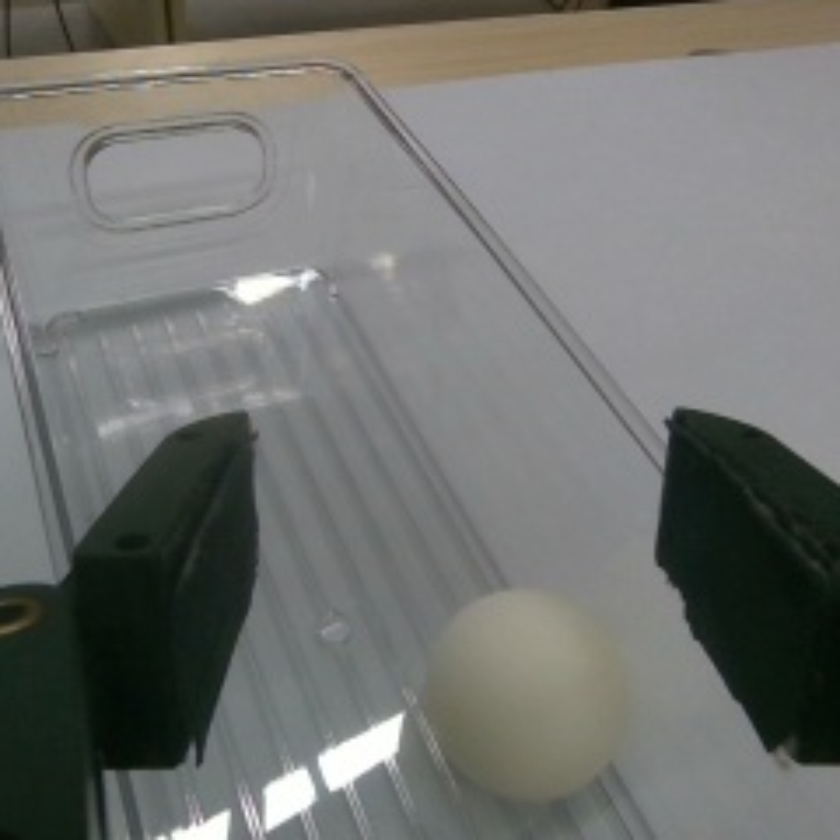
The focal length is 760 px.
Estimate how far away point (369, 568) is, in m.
0.195
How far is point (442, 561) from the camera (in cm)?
19.9
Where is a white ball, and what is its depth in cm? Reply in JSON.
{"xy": [526, 670], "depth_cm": 14.1}
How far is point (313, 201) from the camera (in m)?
0.236
